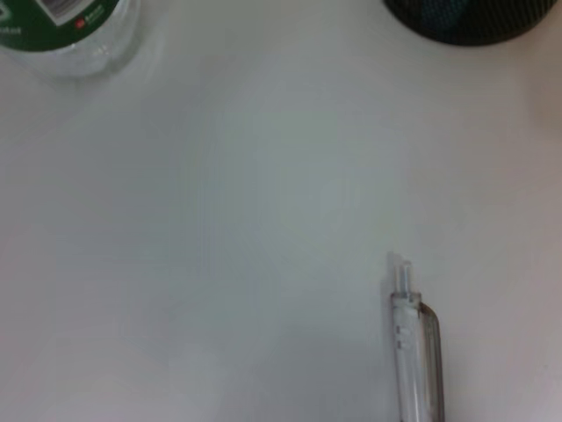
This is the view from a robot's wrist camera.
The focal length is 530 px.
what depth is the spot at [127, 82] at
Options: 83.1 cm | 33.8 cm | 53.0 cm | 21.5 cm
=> 21.5 cm
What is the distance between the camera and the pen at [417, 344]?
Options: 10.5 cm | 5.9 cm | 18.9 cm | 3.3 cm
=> 18.9 cm
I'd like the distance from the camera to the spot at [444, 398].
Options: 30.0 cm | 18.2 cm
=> 18.2 cm
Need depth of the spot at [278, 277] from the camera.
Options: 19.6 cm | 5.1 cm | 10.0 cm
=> 19.6 cm
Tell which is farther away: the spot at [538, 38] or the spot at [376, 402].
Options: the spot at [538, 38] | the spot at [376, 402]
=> the spot at [538, 38]
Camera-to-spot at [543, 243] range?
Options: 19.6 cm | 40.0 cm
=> 19.6 cm
